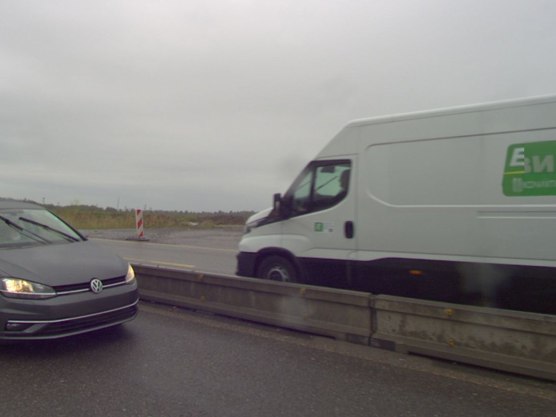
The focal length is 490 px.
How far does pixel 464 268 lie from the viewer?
233 inches

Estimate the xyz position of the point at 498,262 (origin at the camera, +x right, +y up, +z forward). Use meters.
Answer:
(2.30, -0.55, 5.78)

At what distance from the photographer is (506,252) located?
5.71m

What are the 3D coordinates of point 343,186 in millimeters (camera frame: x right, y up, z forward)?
(829, 283, 6730)

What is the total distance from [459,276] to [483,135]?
1.54 metres

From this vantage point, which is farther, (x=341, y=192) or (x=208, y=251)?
(x=208, y=251)

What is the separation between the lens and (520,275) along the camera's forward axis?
5654 mm

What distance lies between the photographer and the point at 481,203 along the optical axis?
5.87 m

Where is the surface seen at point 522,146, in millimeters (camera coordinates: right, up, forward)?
(2527, 654, 5696)

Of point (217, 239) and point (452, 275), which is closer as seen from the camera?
point (452, 275)

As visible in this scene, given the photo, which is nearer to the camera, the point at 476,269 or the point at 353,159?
the point at 476,269

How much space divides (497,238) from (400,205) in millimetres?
1075

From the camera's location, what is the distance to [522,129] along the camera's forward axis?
5.71 meters

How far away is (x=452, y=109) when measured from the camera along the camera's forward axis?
6.06 meters

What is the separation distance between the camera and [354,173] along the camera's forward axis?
6595 millimetres

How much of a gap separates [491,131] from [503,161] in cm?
36

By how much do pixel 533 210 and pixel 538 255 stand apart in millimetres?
445

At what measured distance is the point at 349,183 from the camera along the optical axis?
672 centimetres

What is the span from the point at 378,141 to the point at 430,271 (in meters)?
1.62

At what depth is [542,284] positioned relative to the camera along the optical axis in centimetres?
555

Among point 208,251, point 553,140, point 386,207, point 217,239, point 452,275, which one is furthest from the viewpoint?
point 217,239

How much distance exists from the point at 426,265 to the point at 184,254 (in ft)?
28.5

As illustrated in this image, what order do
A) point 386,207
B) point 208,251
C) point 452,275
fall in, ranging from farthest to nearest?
point 208,251, point 386,207, point 452,275
